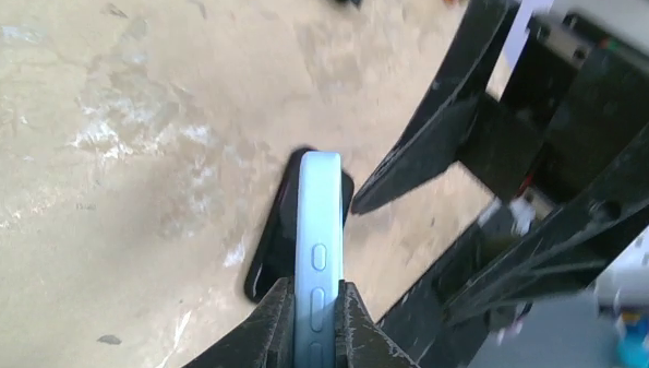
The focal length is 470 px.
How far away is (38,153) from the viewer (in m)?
0.309

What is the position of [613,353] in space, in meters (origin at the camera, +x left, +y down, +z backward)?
(-0.510, 0.298, -0.786)

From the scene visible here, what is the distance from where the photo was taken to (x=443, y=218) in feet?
1.844

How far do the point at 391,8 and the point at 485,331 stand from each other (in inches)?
16.13

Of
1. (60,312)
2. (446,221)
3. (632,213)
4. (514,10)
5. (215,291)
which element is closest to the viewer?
(632,213)

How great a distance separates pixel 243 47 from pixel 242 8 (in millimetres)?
38

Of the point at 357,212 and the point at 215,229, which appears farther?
the point at 215,229

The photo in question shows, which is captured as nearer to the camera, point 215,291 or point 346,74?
point 215,291

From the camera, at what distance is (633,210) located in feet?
0.561

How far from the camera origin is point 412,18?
59.0 centimetres

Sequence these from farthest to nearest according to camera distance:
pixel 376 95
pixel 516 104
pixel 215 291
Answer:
pixel 376 95 → pixel 215 291 → pixel 516 104

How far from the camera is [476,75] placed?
0.221m

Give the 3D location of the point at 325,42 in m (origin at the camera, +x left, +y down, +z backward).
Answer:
(-0.002, -0.145, -0.489)

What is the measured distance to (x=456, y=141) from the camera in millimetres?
253

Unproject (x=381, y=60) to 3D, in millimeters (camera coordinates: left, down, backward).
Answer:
(-65, -140, -539)

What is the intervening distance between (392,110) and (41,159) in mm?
351

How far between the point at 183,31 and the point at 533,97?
28.3 centimetres

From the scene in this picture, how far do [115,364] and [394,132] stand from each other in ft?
1.174

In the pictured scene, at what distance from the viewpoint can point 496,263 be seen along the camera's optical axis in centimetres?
19.1

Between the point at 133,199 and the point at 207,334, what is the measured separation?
0.115 meters

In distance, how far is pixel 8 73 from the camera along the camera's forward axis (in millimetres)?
307

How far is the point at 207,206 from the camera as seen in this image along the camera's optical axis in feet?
1.231

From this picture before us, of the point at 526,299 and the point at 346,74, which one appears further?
the point at 346,74
